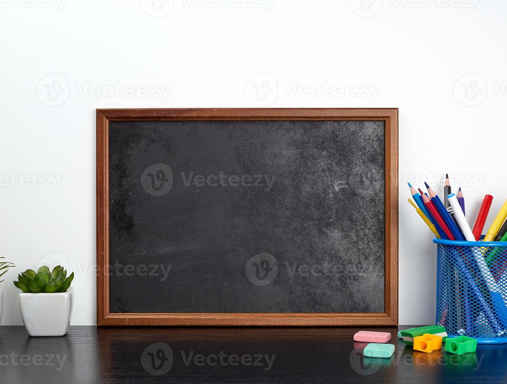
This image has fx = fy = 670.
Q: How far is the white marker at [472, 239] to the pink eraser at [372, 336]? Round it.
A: 14 cm
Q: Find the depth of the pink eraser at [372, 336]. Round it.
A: 65 cm
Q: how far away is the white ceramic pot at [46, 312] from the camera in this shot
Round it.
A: 67 cm
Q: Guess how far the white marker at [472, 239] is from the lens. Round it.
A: 65 cm
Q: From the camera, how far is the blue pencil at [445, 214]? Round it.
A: 66 cm
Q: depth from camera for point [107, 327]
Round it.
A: 71 cm
